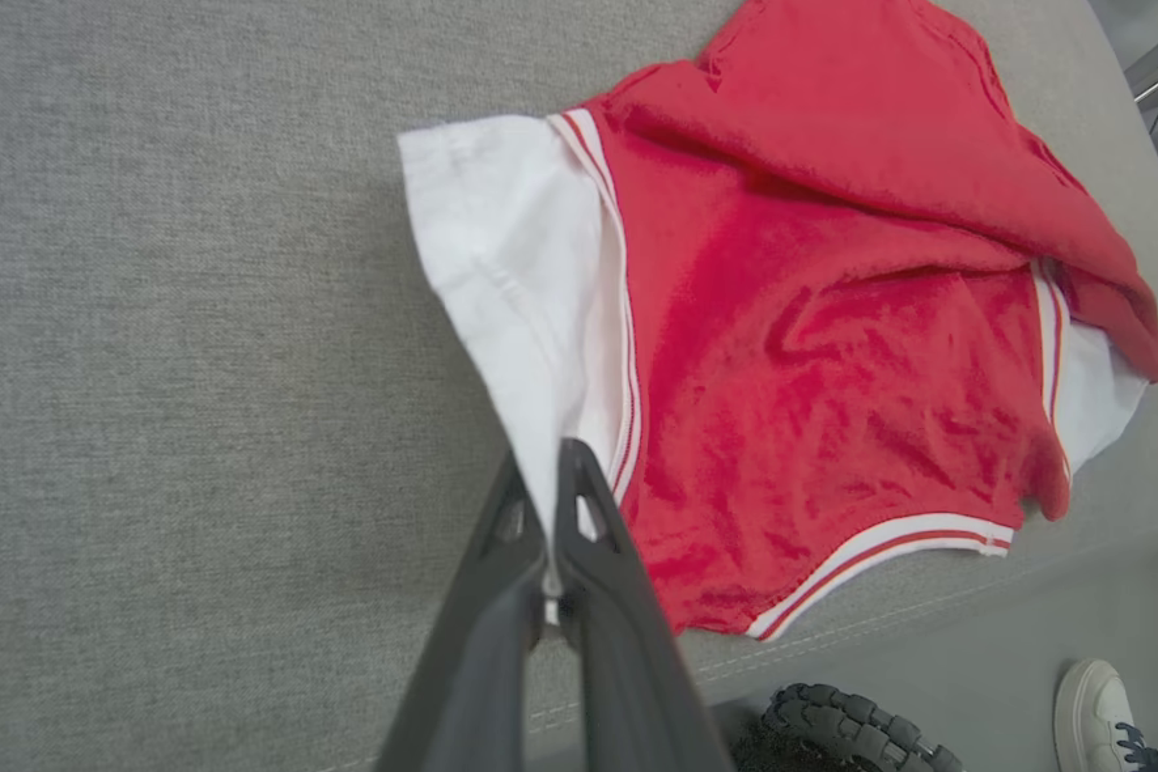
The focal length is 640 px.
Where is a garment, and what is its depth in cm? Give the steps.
Position in the image: (844, 335)
Endpoints: (691, 60), (910, 553)
Apparent size = sqrt((910 - 691)**2 + (553 - 60)**2) = 539 px
Actual size ~ 21.0 cm
Distance from the camera = focal length * actual size / apparent size = 640 * 21.0 / 539 = 24.9 cm
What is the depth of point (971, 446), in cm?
27.4
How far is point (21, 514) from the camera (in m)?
0.147
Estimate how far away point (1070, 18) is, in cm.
46.3
